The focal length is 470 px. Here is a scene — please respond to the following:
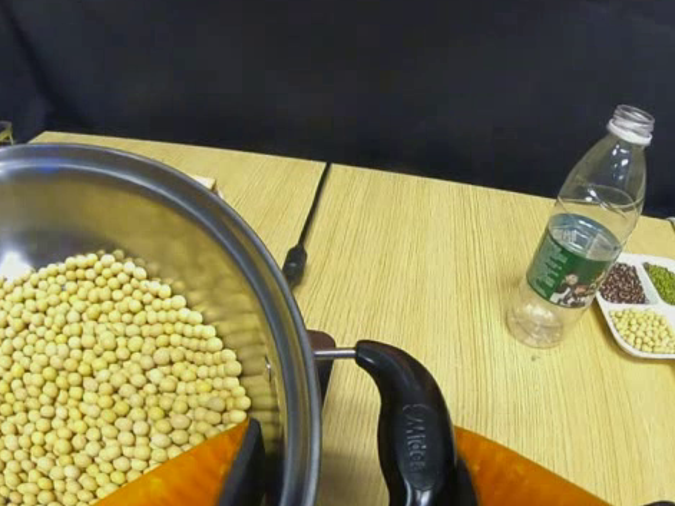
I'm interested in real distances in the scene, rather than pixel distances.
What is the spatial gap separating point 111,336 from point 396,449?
13.8 cm

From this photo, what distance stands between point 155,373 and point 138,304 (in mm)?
40

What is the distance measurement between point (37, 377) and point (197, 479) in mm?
114

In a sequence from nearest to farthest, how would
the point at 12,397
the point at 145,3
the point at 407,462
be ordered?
the point at 407,462 → the point at 12,397 → the point at 145,3

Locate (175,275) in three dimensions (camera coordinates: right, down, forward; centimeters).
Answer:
(-7.2, 1.1, 20.3)

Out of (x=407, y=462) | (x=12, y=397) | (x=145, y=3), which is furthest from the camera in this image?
(x=145, y=3)

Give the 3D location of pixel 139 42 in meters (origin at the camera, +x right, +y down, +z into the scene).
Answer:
(-0.259, -0.321, 0.532)

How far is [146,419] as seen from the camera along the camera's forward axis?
0.162 meters

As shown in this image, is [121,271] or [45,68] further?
[45,68]

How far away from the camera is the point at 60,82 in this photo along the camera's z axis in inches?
21.88

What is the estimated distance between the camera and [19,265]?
208mm

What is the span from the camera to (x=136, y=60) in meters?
0.547

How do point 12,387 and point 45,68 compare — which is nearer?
point 12,387

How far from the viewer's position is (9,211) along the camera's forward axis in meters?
0.197

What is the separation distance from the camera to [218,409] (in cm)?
16.9

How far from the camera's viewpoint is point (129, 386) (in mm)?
172

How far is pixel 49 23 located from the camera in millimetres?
501

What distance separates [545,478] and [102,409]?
0.160 meters

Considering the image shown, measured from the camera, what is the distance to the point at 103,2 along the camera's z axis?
49.5cm

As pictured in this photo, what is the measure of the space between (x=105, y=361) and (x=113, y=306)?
33 mm

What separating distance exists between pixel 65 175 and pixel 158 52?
0.449 meters

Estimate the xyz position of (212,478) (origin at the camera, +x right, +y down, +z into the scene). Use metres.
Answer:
(-0.031, 0.064, 0.104)

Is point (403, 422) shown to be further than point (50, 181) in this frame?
No
